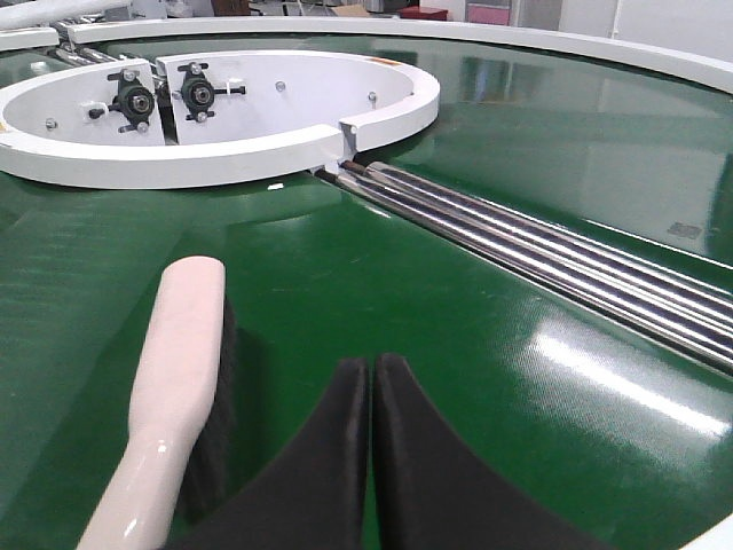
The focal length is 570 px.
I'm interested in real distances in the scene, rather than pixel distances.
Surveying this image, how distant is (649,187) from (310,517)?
631 mm

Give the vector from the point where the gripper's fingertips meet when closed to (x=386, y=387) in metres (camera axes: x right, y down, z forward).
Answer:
(0.003, -0.007, -0.019)

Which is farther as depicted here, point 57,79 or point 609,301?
point 57,79

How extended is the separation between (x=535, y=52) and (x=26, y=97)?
3.369ft

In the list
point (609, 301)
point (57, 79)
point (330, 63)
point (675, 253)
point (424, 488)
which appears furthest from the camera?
point (330, 63)

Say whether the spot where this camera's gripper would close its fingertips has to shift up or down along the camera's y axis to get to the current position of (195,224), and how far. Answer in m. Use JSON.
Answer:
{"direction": "up", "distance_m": 0.061}

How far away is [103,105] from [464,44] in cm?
87.6

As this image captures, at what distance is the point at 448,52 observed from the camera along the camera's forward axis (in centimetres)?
133.0

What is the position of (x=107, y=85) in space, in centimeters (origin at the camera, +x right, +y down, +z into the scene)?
(-43.3, -28.6, 95.1)

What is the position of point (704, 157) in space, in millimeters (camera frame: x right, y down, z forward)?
(400, -118, 680)

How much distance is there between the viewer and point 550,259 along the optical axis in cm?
46.9

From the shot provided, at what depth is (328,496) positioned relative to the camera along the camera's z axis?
69 mm

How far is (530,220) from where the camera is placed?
21.06 inches

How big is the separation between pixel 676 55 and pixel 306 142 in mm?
832

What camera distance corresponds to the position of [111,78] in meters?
0.954

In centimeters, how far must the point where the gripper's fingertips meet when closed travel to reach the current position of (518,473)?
19.7

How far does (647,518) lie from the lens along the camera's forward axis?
26.4 cm

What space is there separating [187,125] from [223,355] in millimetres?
877

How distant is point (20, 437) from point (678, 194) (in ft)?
1.969

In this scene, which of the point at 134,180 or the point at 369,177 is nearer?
the point at 134,180

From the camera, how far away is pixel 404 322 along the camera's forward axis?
0.394 meters

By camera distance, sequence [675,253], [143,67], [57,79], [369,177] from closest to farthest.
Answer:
1. [675,253]
2. [369,177]
3. [57,79]
4. [143,67]

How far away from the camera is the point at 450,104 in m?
0.911

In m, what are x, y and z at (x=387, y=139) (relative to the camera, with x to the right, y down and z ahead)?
(0.025, -0.145, 0.699)

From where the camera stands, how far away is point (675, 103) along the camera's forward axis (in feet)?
2.927

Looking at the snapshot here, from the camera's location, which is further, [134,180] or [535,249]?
[134,180]

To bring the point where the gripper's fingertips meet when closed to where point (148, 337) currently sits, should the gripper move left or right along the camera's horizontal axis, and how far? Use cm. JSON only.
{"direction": "left", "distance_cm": 11.4}
